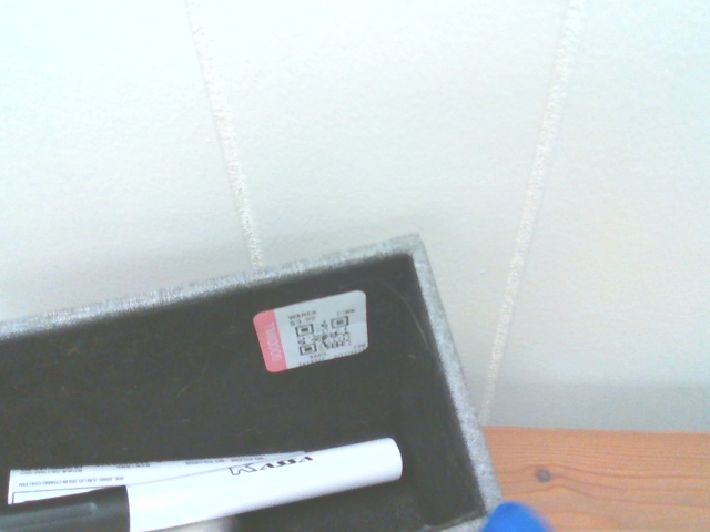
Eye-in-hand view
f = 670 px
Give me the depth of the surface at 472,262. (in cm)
The estimated depth of the surface at 472,262 from the camera is 22 centimetres.

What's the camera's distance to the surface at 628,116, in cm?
From where the picture was taken, the surface at 628,116 is about 17 centimetres away.

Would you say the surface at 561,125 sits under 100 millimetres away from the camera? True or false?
false

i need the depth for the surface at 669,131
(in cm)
In camera coordinates, the surface at 669,131 has a depth of 18 centimetres.

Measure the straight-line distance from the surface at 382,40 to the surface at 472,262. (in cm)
The straight-line distance between the surface at 382,40 and the surface at 472,262 is 8 centimetres.

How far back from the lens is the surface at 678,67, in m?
Relative to the camera, the surface at 678,67 sits at a depth of 0.16 metres.

